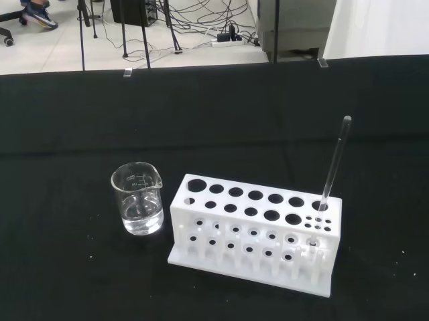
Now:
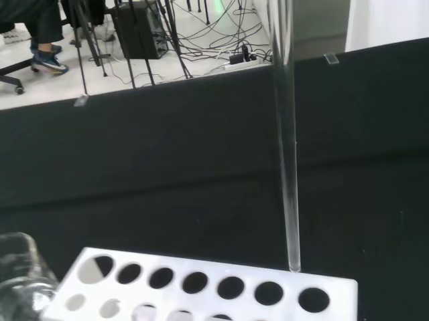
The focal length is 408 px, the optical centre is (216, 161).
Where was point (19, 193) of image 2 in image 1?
[101, 139]
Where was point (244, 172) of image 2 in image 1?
[263, 140]
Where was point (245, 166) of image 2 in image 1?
[264, 136]
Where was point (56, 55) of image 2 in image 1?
[46, 9]
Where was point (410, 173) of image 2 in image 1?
[370, 150]
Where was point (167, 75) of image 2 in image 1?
[156, 44]
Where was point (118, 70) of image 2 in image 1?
[110, 34]
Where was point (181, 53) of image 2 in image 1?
[172, 24]
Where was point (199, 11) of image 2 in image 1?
out of view
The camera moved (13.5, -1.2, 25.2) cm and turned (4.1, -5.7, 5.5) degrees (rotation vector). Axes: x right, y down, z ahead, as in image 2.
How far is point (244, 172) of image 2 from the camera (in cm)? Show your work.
In image 1: (263, 140)
Lens distortion: small
Corrected for the turn = (263, 140) rotated by (-4.1, 5.7, -5.5) degrees = (304, 163)
Disparity in x = 304 - 244 = 60 px
Pixels from centre = 304 - 216 = 88 px
Depth = (focal length × move right - pixels from centre × move ahead) / disparity = (408 × 13.5 - 88 × 25.2) / 60 = (5508 - 2217.6) / 60 = 3290.4 / 60 = 54.8 cm
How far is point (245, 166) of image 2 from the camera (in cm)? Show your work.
In image 1: (264, 136)
Lens distortion: small
Corrected for the turn = (264, 136) rotated by (-4.1, 5.7, -5.5) degrees = (304, 159)
Disparity in x = 304 - 245 = 59 px
Pixels from centre = 304 - 216 = 88 px
Depth = (focal length × move right - pixels from centre × move ahead) / disparity = (408 × 13.5 - 88 × 25.2) / 59 = (5508 - 2217.6) / 59 = 3290.4 / 59 = 55.8 cm
